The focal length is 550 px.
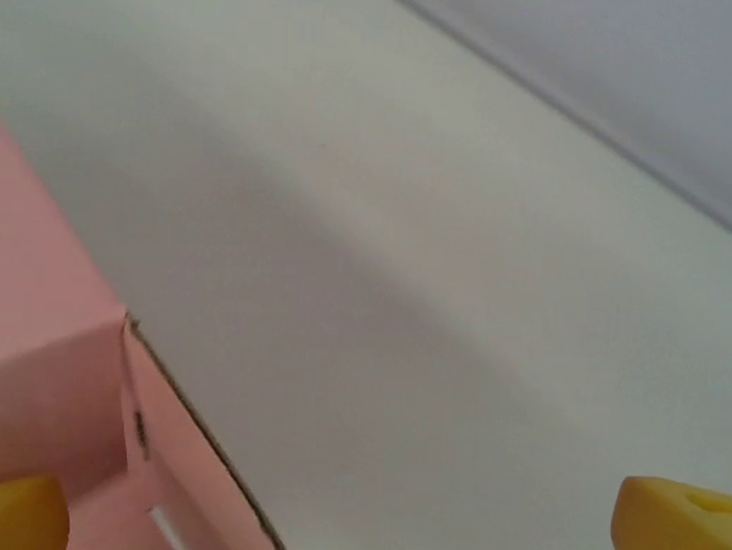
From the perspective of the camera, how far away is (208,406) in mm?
263

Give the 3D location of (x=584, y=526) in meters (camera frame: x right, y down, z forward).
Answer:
(0.115, 0.132, 0.289)

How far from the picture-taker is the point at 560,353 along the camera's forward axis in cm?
33.7

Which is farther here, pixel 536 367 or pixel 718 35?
pixel 718 35

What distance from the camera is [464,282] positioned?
0.34 meters

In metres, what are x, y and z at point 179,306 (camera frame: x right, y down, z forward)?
(-0.097, 0.017, 0.283)

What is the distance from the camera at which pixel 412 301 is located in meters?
0.33

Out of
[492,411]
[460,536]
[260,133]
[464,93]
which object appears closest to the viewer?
[460,536]

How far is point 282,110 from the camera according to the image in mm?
366

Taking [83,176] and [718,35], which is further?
[718,35]

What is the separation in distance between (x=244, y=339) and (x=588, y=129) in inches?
12.98

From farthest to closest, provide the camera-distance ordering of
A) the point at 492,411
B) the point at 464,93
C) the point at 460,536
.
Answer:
the point at 464,93 > the point at 492,411 > the point at 460,536

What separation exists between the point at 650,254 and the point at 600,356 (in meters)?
0.10

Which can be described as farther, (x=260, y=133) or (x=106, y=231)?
(x=260, y=133)

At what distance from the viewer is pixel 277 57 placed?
0.39 metres

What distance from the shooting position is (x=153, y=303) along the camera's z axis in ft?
0.92

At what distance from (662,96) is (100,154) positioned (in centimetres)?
40.6

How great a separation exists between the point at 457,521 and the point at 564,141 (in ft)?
0.96

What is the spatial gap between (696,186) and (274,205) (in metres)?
0.35

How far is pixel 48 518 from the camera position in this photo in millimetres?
84

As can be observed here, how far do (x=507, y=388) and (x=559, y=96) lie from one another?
266 millimetres

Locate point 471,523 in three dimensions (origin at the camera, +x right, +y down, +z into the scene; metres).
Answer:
(0.053, 0.124, 0.273)

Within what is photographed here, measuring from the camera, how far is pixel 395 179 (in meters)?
0.36
